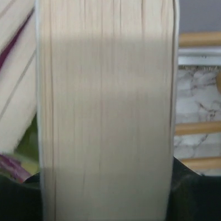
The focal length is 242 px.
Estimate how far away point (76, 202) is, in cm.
6.9
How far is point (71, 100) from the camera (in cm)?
6.6
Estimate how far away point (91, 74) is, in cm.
6.6
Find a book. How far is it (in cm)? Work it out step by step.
Position in the image: (104, 95)
Edge pixels: (39, 100), (174, 100)
Apparent size = 174 - 39 = 135 px
Real size ≈ 3.8 cm
Distance = focal length * real size / apparent size = 242 * 3.8 / 135 = 6.8 cm
